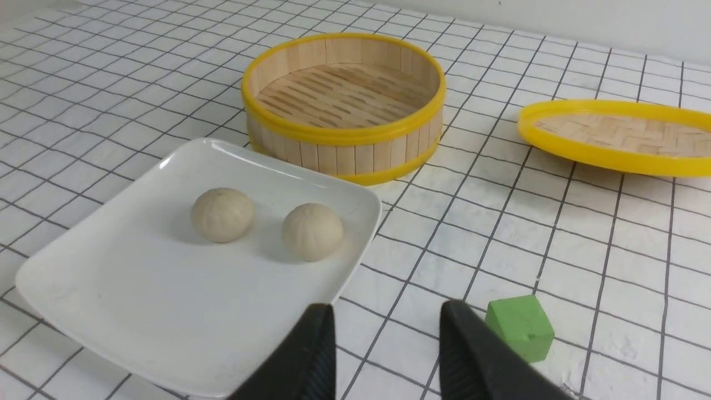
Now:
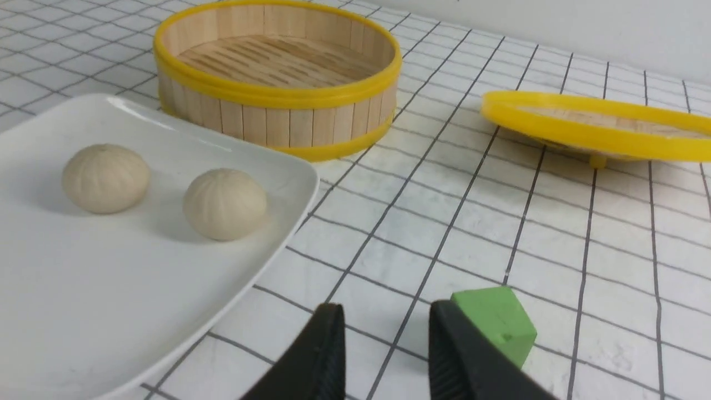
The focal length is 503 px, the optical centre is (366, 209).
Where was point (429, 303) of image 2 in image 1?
[473, 306]
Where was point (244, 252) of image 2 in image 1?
[328, 269]
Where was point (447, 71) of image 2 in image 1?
[490, 81]
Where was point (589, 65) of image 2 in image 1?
[627, 61]
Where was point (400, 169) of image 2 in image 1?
[447, 186]
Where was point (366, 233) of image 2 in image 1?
[421, 248]
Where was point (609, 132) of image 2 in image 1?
[624, 157]
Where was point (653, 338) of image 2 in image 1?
[658, 330]
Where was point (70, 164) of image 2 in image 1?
[197, 207]
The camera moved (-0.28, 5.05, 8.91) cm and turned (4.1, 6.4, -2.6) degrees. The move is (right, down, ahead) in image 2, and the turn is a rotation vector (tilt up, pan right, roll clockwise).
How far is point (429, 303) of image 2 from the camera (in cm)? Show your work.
Same point in image 1: (473, 306)
Lens distortion: small
Without the rotation = (473, 306) rotated by (-4.1, -6.4, 2.6) degrees = (411, 345)
Disparity in y = 345 - 303 = 42 px
Pixels from centre = 345 - 209 = 136 px
Depth = (focal length * move down - pixels from centre * move ahead) / disparity = (503 * 5.05 - 136 * 8.91) / 42 = (2540.15 - 1211.76) / 42 = 1328.39 / 42 = 31.6 cm
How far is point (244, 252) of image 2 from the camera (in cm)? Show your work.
Same point in image 1: (328, 269)
Lens distortion: small
Without the rotation = (328, 269) rotated by (-4.1, -6.4, 2.6) degrees = (266, 304)
Disparity in y = 304 - 252 = 52 px
Pixels from centre = 304 - 209 = 95 px
Depth = (focal length * move down - pixels from centre * move ahead) / disparity = (503 * 5.05 - 95 * 8.91) / 52 = (2540.15 - 846.45) / 52 = 1693.7 / 52 = 32.6 cm
